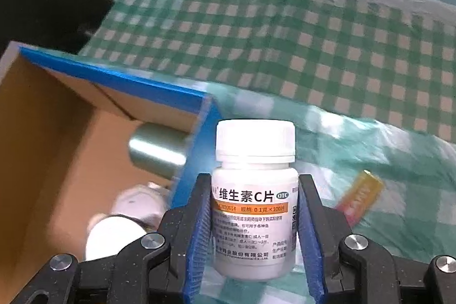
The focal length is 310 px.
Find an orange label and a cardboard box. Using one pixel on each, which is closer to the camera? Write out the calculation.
Orange label: pixel (234, 208), depth: about 10.2 cm
Cardboard box: pixel (40, 161), depth: about 28.3 cm
Depths: 10.2 < 28.3
Closer: orange label
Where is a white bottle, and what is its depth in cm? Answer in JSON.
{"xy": [254, 188], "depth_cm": 10.2}
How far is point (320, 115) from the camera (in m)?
0.28
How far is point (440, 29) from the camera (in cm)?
65.9
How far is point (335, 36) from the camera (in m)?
0.70
